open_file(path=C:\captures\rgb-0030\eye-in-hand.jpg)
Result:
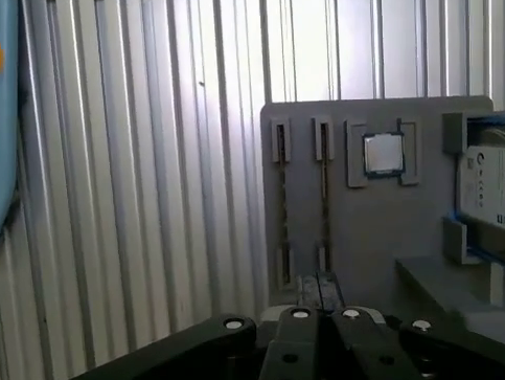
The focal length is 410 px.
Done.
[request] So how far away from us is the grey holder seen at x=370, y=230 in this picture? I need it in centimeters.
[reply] 36.5
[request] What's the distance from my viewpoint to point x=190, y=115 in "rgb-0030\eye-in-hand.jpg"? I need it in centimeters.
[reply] 36.4
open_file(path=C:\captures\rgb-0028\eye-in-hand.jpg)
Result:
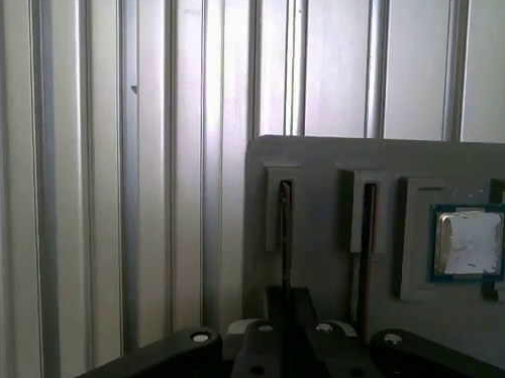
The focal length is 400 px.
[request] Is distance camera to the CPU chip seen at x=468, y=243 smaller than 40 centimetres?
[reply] yes
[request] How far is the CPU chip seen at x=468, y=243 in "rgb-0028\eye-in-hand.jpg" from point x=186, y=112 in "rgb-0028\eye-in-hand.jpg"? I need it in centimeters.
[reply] 14.4
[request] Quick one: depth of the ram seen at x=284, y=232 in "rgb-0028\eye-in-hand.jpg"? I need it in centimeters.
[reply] 16.8
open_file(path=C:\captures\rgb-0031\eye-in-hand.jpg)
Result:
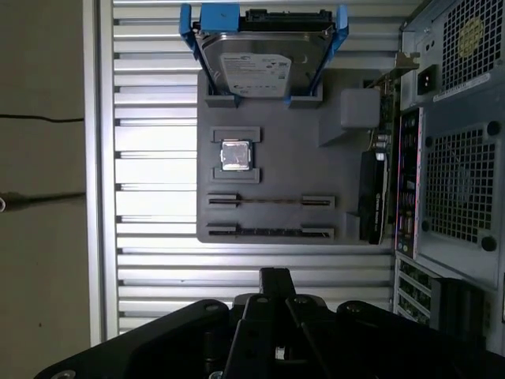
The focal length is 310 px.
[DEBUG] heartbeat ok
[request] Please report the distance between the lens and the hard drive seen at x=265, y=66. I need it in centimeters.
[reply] 26.7
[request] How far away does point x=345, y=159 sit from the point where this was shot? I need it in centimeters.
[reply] 36.3
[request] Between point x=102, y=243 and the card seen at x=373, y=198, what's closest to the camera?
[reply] card seen at x=373, y=198
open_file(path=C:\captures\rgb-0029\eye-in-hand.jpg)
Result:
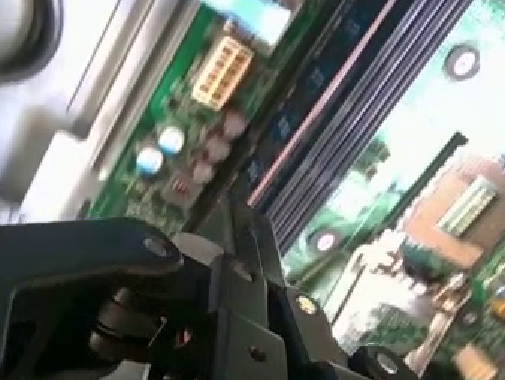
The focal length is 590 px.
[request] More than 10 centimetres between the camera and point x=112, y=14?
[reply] yes
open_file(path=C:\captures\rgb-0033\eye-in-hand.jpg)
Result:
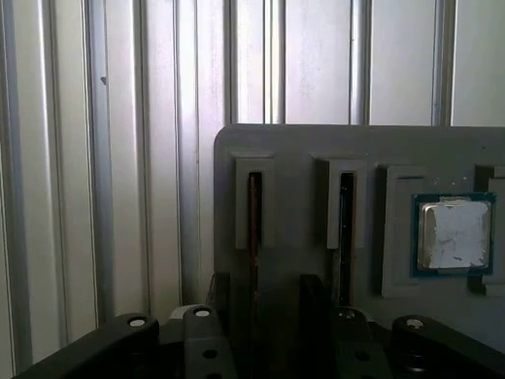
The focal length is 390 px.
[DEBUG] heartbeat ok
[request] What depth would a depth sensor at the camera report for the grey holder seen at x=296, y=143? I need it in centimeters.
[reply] 16.7
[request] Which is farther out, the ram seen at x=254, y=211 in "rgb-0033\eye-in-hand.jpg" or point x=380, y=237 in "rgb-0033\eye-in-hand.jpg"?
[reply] point x=380, y=237 in "rgb-0033\eye-in-hand.jpg"
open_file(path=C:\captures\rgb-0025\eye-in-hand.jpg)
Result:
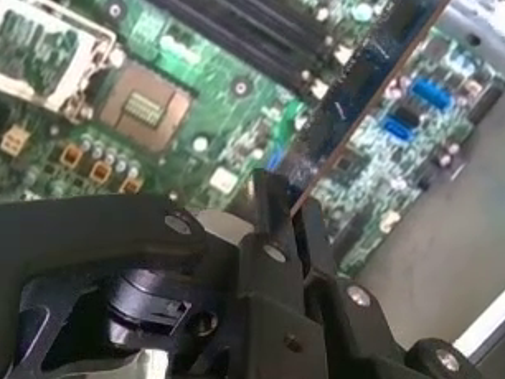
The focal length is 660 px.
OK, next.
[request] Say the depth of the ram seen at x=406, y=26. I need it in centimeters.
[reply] 14.5
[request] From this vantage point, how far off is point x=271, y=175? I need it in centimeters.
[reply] 15.8
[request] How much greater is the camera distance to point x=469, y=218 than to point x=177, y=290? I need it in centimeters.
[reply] 21.2
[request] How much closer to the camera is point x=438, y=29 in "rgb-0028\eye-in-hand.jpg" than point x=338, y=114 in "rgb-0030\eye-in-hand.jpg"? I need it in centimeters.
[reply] 16.1
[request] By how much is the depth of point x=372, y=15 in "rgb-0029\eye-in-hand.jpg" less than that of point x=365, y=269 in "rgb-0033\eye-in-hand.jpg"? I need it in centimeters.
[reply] 2.3
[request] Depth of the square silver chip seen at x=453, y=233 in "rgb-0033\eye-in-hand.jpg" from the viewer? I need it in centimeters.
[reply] 16.6
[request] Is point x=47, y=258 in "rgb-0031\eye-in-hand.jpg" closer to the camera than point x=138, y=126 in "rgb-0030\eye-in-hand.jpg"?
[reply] no
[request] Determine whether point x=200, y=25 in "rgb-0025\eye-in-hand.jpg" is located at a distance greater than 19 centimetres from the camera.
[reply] yes
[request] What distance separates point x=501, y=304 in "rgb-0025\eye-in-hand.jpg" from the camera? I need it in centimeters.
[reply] 22.9
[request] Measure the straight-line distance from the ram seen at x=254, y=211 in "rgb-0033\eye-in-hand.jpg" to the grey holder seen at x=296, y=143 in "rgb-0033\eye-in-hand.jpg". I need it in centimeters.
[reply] 3.9
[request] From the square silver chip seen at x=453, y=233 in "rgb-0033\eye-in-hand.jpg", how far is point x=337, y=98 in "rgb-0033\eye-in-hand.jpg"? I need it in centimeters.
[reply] 7.7
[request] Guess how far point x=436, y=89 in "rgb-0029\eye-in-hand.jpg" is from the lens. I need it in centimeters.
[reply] 19.9
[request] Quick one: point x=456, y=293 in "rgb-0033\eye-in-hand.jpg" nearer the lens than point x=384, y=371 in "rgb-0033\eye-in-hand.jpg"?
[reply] no
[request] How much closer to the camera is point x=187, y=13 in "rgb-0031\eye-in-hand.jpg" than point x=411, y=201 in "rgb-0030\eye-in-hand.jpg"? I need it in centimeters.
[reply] 15.2
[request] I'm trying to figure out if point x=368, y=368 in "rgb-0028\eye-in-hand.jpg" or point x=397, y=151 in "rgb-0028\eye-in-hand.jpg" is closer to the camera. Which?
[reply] point x=368, y=368 in "rgb-0028\eye-in-hand.jpg"
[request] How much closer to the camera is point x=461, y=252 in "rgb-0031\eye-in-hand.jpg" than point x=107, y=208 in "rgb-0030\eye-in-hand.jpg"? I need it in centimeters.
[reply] 13.1
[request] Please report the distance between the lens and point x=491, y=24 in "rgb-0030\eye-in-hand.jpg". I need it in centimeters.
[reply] 34.1
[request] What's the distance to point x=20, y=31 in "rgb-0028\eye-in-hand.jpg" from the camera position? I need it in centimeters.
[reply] 18.3
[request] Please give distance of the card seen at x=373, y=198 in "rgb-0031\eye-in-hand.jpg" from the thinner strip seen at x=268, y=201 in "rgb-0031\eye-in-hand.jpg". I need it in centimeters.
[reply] 11.8
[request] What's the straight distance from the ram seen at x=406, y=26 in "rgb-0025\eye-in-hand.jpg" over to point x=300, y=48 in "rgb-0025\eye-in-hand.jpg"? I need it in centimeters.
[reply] 19.7
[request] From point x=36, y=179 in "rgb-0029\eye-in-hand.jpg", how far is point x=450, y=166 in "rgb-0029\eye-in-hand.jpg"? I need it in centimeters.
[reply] 14.3
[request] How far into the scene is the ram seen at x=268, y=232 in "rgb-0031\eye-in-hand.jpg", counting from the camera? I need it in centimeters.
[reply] 36.8
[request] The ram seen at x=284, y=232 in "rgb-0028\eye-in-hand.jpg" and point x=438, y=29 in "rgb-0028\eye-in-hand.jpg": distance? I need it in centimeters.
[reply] 12.3
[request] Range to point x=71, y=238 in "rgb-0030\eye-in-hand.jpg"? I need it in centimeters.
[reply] 38.6
